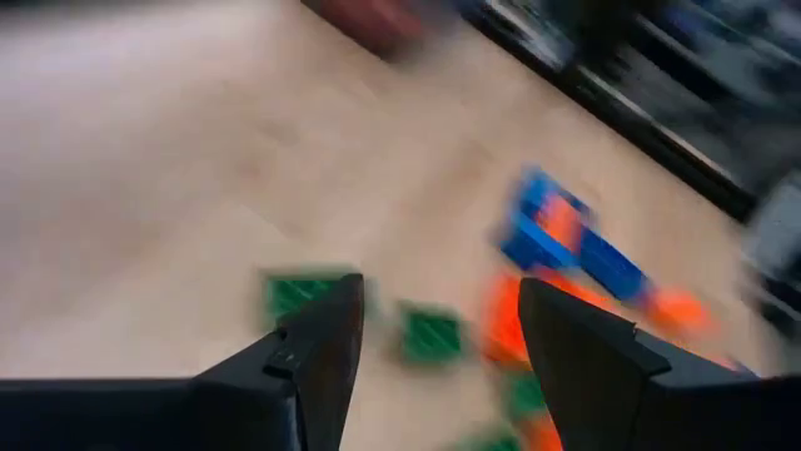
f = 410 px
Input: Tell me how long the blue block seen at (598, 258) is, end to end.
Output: 71 mm, roughly.
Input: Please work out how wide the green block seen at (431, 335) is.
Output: Approximately 38 mm.
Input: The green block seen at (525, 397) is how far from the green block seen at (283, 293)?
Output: Approximately 174 mm.
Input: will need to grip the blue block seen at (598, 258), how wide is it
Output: Close to 36 mm.
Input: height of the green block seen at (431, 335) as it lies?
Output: Its top is 20 mm up.
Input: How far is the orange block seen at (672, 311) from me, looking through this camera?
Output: Maybe 394 mm.
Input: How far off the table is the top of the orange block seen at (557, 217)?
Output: It reaches 31 mm.
